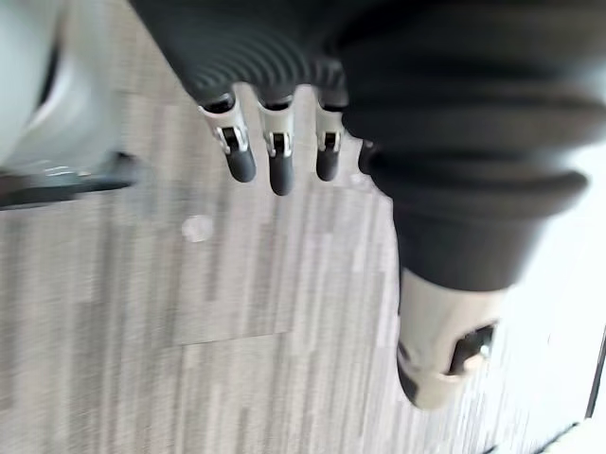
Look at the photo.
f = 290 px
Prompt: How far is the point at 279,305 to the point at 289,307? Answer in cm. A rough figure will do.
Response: 3 centimeters

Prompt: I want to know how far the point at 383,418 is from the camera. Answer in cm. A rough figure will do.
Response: 103 centimeters

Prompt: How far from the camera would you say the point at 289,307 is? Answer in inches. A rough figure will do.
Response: 30 inches

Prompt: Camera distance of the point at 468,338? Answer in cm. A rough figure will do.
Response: 7 centimeters

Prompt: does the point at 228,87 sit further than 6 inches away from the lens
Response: No

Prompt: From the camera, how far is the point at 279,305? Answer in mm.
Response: 745 millimeters

